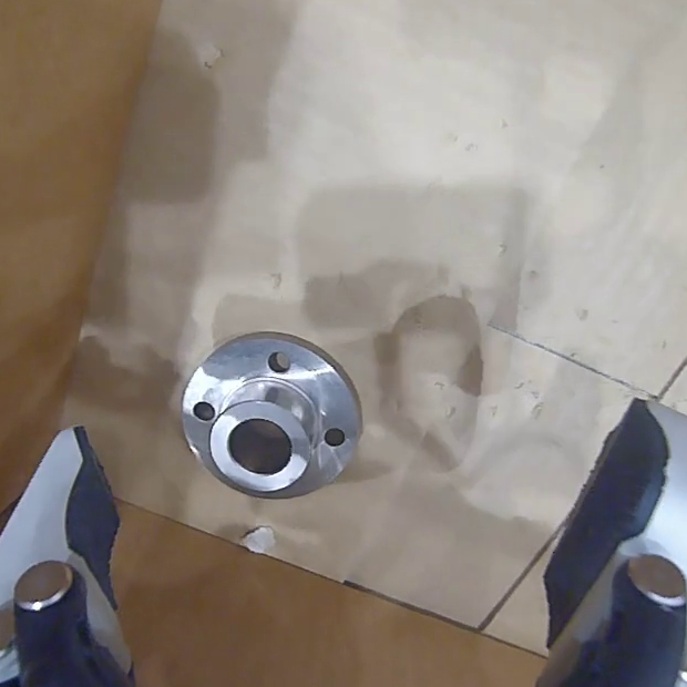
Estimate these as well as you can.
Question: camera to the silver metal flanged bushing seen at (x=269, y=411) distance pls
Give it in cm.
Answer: 16.3

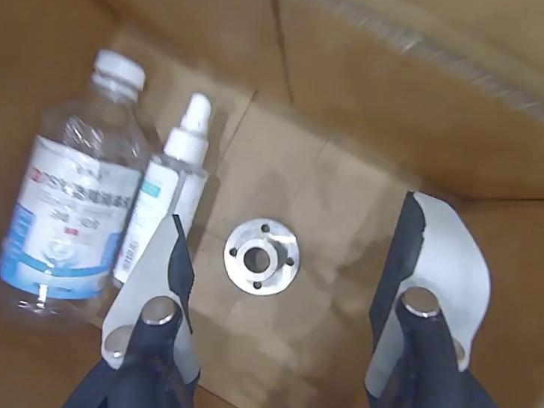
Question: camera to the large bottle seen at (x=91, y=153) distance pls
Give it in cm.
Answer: 21.6

